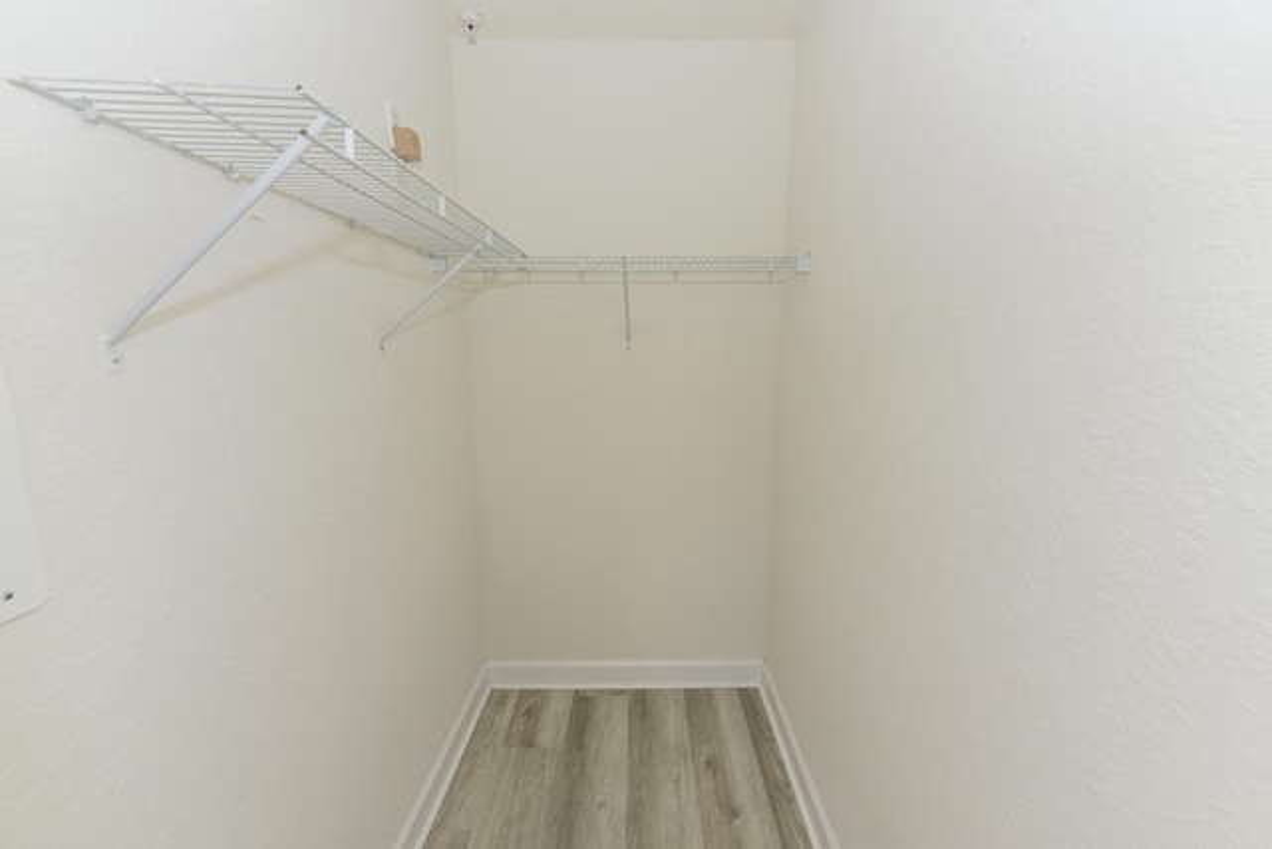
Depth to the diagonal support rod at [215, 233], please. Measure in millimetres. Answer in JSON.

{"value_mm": 825}

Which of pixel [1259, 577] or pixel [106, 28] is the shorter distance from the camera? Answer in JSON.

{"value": "pixel [1259, 577]"}

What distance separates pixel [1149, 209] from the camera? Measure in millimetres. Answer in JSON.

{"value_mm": 756}

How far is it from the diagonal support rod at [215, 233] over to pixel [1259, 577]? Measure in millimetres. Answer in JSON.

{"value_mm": 1303}

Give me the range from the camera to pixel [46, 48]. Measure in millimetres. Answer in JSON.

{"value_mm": 775}

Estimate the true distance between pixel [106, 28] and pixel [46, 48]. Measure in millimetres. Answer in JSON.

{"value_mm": 85}

